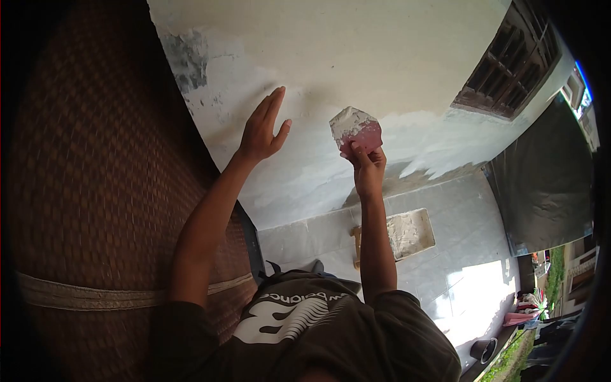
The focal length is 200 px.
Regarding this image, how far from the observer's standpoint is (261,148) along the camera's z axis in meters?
0.371

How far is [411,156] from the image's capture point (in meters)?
0.993

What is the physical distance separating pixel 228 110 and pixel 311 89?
216 mm

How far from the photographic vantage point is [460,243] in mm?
1608

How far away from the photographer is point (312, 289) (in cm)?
40.0

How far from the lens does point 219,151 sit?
56.3 cm

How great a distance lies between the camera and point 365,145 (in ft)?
1.246

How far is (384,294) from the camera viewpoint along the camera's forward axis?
33.0 centimetres

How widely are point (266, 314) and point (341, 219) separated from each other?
4.637 feet

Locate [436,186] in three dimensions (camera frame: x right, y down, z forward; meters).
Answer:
(1.476, -0.101, 1.828)

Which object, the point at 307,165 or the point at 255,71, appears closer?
the point at 255,71

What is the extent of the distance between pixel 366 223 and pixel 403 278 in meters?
1.436

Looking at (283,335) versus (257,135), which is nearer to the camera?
(283,335)

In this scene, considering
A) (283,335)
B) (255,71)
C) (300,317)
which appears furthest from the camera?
(255,71)

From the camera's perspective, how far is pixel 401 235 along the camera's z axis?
3.614 ft

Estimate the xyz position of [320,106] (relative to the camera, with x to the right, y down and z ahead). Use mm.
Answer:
(44, -249, 507)

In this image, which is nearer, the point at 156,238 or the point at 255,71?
the point at 156,238

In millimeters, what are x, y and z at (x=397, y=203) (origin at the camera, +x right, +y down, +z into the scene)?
(889, 71, 1741)

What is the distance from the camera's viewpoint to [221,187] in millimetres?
339

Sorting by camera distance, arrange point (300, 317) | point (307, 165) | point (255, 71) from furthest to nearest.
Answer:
point (307, 165) > point (255, 71) > point (300, 317)

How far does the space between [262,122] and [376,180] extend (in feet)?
0.828

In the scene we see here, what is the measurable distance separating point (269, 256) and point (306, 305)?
121.5 cm

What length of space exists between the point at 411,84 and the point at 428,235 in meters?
1.039
